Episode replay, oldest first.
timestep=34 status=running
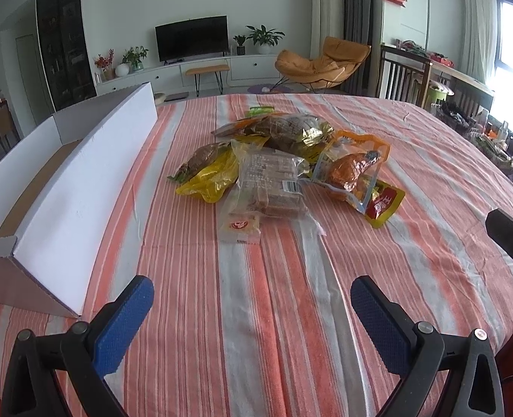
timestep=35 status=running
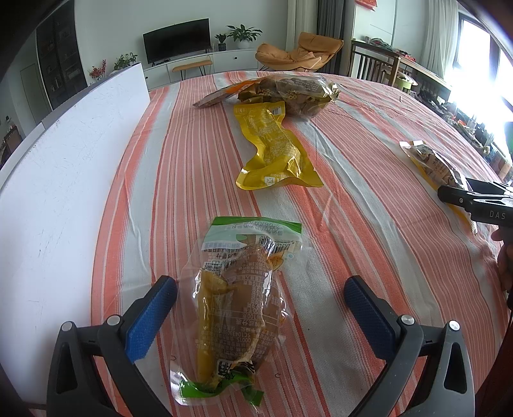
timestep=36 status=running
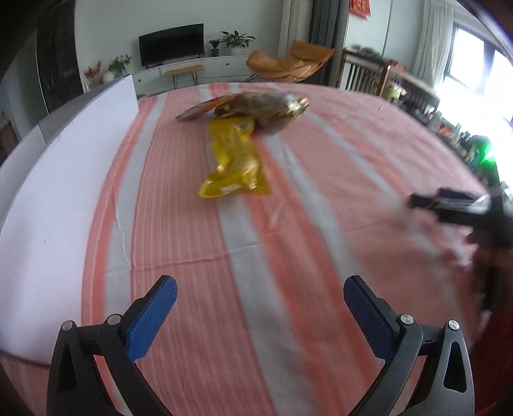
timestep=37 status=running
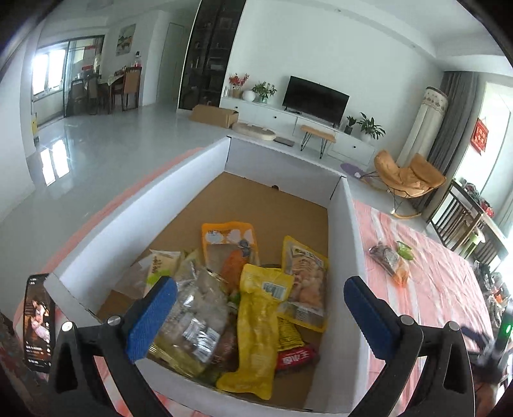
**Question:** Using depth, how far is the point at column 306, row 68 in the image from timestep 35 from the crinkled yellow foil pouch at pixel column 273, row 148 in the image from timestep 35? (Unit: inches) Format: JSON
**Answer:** {"value_in": 67.3}

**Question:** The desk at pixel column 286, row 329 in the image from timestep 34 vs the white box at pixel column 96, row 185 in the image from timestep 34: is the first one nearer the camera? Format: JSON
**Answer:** {"value": true}

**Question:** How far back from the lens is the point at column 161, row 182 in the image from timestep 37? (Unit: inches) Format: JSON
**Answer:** {"value_in": 10.1}

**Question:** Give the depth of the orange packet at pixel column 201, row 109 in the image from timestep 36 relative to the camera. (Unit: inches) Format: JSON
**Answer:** {"value_in": 10.5}

